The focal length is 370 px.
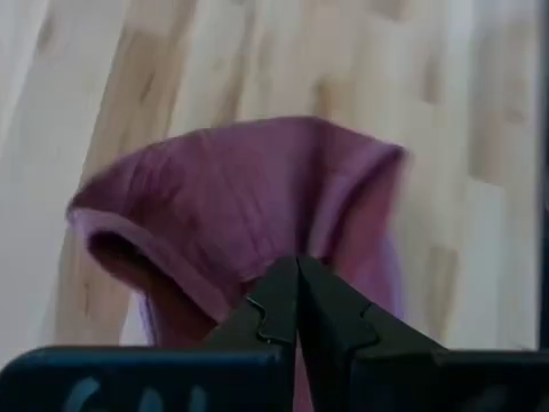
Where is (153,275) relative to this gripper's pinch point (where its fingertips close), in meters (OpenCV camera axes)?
(-0.078, 0.020, 0.102)

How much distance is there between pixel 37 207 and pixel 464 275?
334 millimetres

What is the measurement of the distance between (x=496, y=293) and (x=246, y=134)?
27.5cm

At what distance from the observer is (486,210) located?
349 millimetres

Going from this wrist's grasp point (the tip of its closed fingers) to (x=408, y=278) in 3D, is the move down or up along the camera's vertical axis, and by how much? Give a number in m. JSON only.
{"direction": "down", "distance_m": 0.040}

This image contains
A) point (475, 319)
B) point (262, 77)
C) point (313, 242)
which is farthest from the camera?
point (475, 319)

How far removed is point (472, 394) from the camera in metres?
0.037

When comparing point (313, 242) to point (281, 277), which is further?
point (313, 242)

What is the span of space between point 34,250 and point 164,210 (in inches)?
3.01

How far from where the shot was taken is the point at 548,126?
15.75 inches

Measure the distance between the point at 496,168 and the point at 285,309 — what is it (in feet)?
1.198

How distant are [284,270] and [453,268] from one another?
281 millimetres

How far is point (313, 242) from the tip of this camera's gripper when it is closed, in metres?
0.136

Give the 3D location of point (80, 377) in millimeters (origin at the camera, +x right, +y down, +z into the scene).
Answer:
(-18, 16, 34)

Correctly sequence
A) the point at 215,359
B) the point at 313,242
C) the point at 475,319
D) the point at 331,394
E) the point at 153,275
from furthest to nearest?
the point at 475,319 > the point at 313,242 > the point at 153,275 > the point at 331,394 > the point at 215,359

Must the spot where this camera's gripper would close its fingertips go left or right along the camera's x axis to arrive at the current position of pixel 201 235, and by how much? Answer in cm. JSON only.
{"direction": "left", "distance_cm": 5.3}

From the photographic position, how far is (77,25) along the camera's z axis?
23.5 cm

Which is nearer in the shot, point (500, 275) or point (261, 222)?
point (261, 222)

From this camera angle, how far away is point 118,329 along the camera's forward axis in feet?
0.724

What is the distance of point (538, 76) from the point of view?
40.6 centimetres

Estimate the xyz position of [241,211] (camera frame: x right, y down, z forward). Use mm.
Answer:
(-21, 3, 232)

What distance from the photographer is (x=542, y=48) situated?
416mm

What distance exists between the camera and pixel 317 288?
0.082 meters

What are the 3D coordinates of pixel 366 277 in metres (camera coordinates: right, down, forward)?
(0.063, 0.049, 0.253)

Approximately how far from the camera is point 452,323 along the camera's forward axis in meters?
0.316

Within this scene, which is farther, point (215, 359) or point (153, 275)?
point (153, 275)

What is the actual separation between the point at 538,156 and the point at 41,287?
0.456 metres
